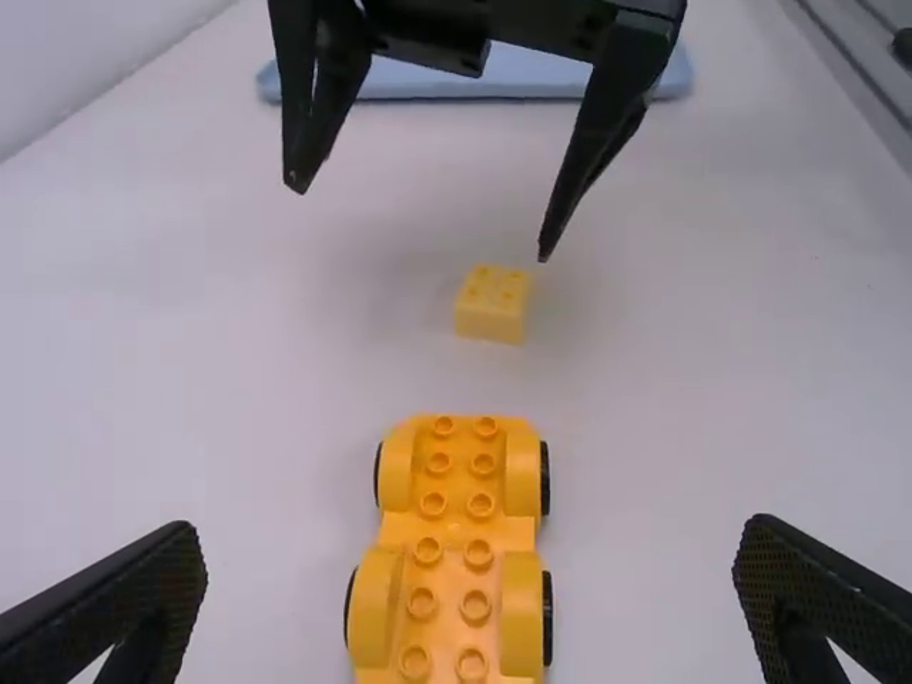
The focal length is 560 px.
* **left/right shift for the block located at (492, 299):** right 1.1 cm
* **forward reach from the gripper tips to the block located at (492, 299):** 17.4 cm
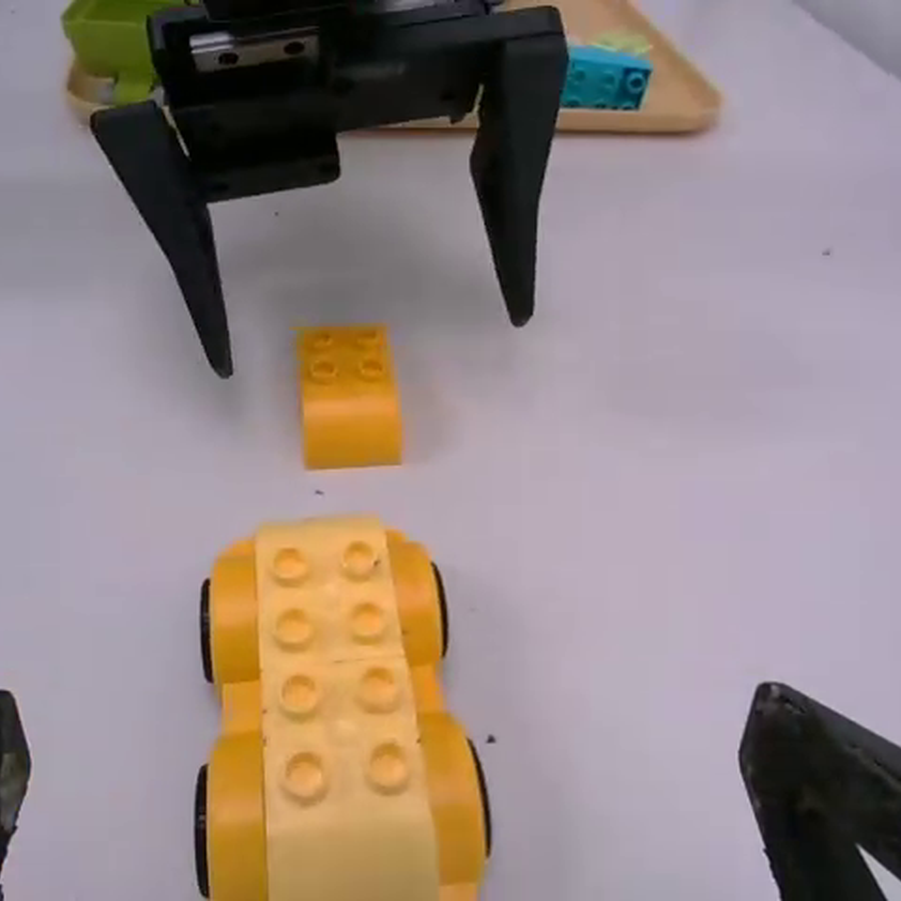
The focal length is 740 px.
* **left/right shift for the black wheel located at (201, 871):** left 3.9 cm
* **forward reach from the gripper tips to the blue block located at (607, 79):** 38.9 cm
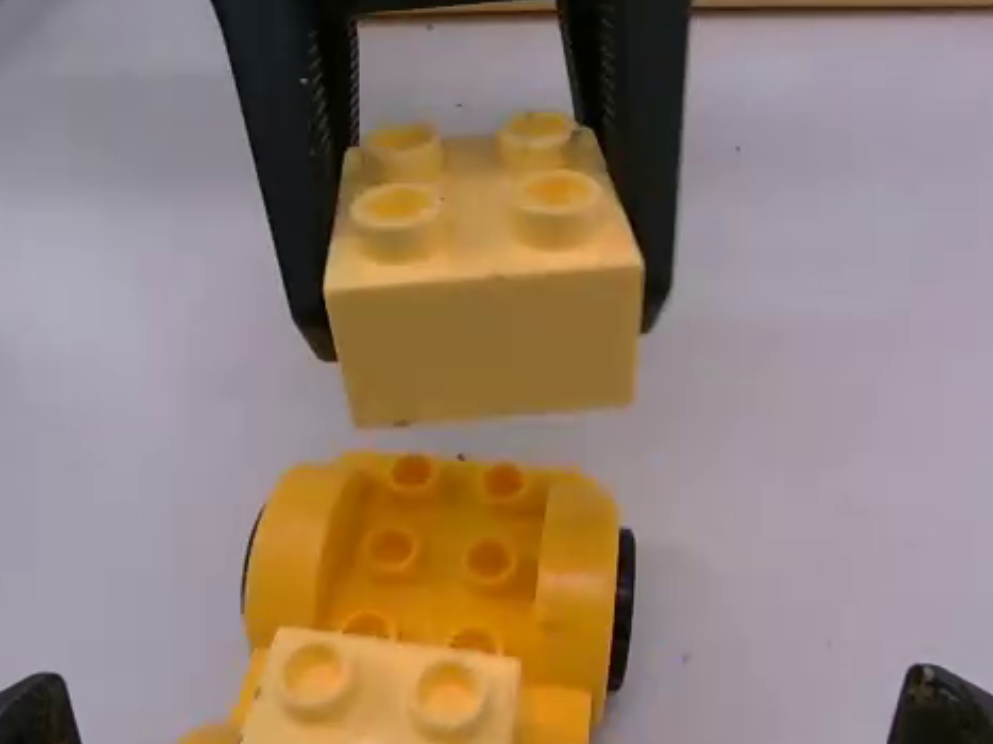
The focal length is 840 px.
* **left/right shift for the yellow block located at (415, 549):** left 1.1 cm
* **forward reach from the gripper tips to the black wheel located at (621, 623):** 3.1 cm
